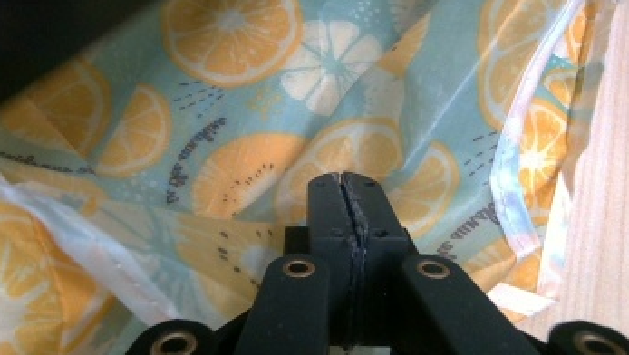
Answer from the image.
Q1. Of the two, point (405,236) and point (89,76), which is closest to the camera?
A1. point (405,236)

Q2. I want to know how far point (234,207) is from the cloth located at (240,82). (in cm)
A2. 5.0

Q3. For this image, determine the depth of point (309,105). (in cm)
A3. 13.7

Q4. How far back from the lens is the cloth located at (240,82), in cm?
A4. 14.3

Q5. Guess how far point (448,98) is from the lens. (in cm)
A5. 12.3

Q6. I'd like the distance from the camera to point (225,234). (in cm)
A6. 11.0

Q7. What's the z-distance of point (234,207) from the camera, in cm?
A7. 11.9

Q8. Guess how far point (220,24) is from the lens. (in cm)
A8. 14.7

